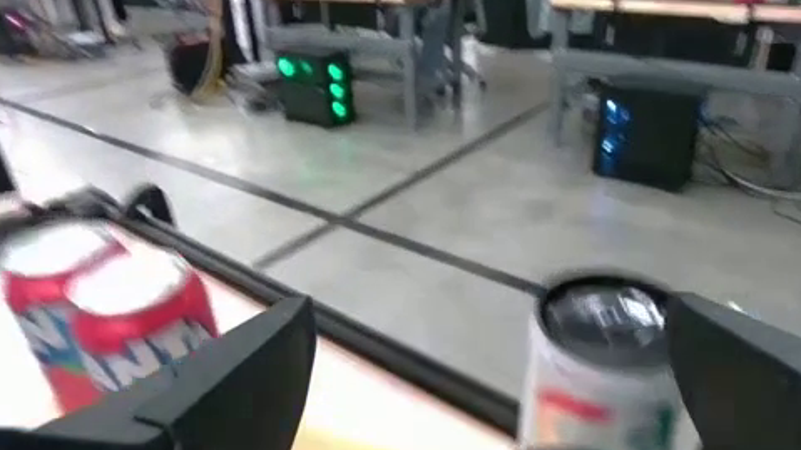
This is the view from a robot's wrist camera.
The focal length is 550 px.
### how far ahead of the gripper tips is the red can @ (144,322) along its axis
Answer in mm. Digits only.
135

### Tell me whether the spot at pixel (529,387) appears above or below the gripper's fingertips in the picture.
Below

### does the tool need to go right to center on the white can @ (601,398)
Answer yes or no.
Yes

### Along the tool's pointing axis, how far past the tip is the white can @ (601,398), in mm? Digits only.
50

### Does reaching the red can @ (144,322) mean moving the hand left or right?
left

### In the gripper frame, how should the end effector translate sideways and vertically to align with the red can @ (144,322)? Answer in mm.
left by 152; down by 74

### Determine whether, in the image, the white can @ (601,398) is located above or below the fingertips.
Below

